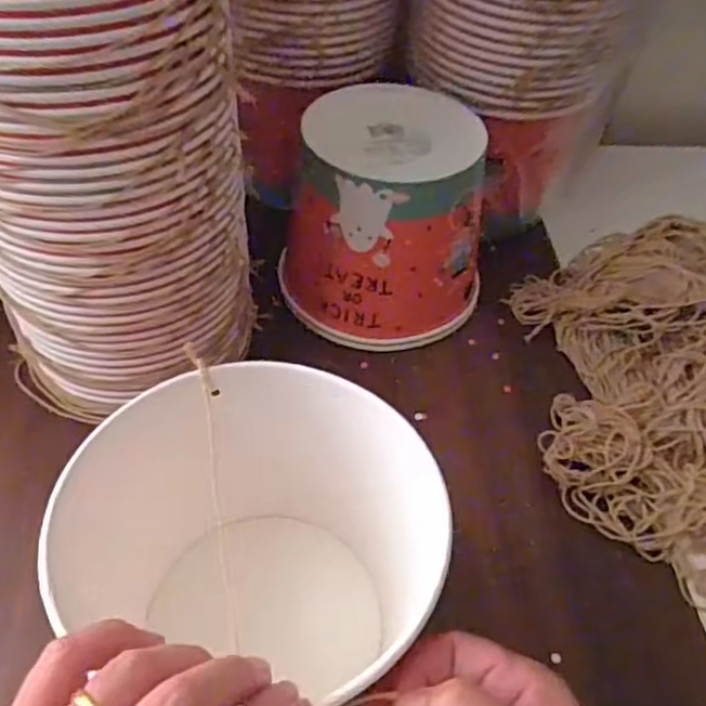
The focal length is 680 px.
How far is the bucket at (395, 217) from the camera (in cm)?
52.7
